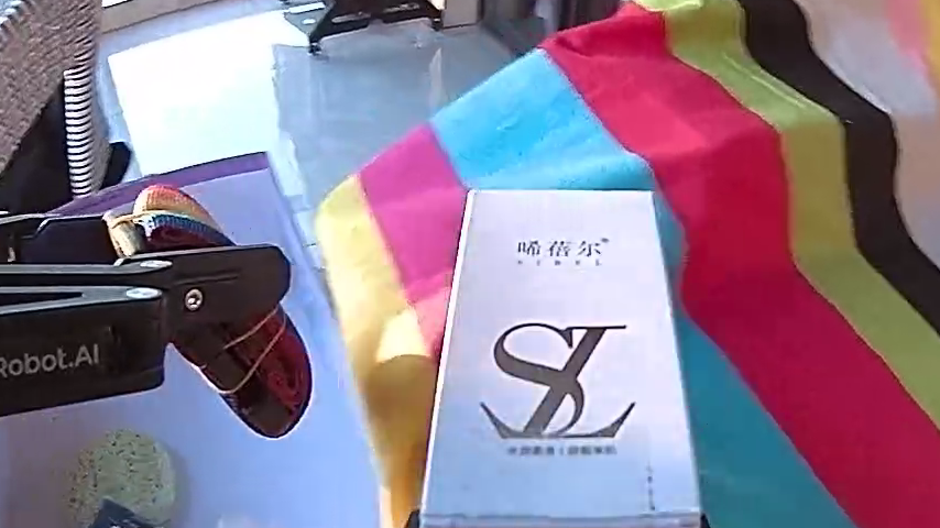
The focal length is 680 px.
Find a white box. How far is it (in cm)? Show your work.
Pixel: (558, 453)
Edge pixels: (437, 396), (683, 399)
Apparent span = sqrt((683 - 437)**2 + (399 - 396)**2) = 246 px
Physical span ~ 4.0 cm
Depth = focal length * physical span / apparent span = 680 * 4.0 / 246 = 11.1 cm
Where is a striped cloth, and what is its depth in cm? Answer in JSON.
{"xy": [857, 96], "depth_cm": 30.9}
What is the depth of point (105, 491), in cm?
31.5
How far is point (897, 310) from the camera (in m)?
0.28
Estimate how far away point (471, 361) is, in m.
0.11
